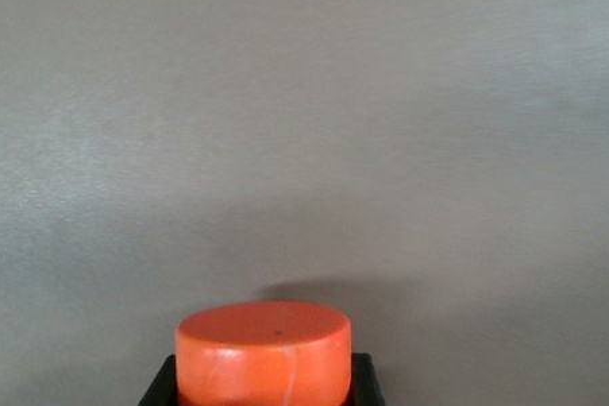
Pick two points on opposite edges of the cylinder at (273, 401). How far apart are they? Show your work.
Physical size ≈ 4.2 cm
Edge pixels: (178, 401), (350, 401)
Apparent size = 350 − 178 = 172 px
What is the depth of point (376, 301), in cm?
16.7
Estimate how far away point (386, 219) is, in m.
0.165
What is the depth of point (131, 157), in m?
0.171
